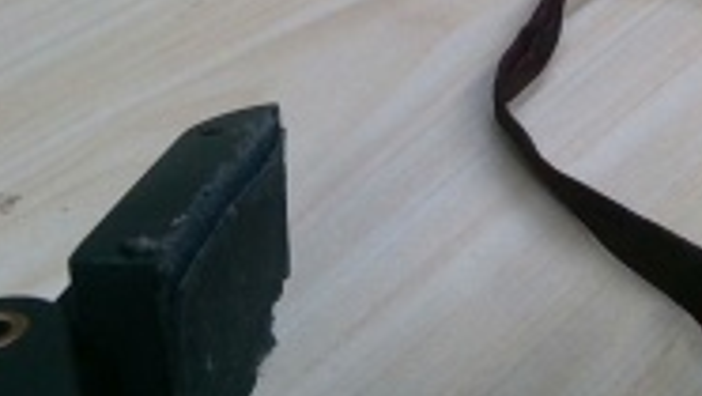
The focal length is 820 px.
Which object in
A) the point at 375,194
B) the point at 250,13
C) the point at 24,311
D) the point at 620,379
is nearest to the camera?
the point at 24,311

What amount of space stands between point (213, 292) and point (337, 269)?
103mm

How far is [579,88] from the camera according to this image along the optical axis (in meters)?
0.198

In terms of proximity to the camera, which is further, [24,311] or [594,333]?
[594,333]

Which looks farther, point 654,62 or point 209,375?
point 654,62

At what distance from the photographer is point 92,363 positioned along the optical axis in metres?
0.074

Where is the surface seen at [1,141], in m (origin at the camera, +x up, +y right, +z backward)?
(0.014, -0.079, -0.201)

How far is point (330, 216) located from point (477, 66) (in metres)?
0.055

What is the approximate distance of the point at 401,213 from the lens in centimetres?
18.5

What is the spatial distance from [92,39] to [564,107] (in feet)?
0.391

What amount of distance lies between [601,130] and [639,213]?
0.076ft

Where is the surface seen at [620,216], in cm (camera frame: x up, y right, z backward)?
(-0.4, 5.8, -17.3)

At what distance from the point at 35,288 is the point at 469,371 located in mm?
91

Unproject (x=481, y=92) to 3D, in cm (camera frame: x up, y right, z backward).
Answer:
(2.6, 3.2, -19.9)

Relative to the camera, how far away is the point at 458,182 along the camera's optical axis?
188mm

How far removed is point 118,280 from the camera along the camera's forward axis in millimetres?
71

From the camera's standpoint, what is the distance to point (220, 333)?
8.1cm

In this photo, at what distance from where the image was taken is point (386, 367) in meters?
0.169

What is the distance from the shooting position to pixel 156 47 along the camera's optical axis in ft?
0.693

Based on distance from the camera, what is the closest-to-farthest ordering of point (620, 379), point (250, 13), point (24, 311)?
point (24, 311), point (620, 379), point (250, 13)

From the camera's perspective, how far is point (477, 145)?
0.192m

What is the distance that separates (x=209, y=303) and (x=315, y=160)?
0.384 feet
